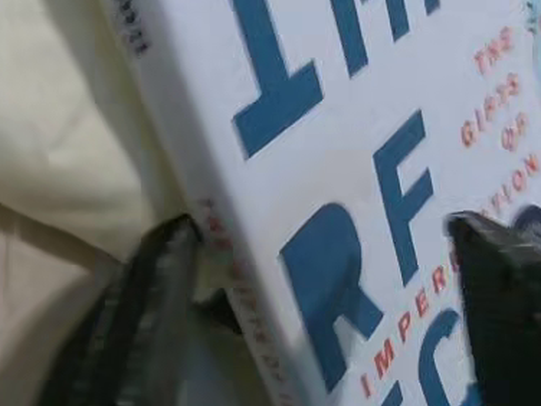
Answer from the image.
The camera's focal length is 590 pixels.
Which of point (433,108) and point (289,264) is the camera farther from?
Point (433,108)
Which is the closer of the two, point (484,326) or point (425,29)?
Point (484,326)
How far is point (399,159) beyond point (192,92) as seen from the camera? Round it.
Approx. 4 cm
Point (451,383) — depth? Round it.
Approx. 16 cm
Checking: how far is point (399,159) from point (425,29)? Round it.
Approx. 3 cm
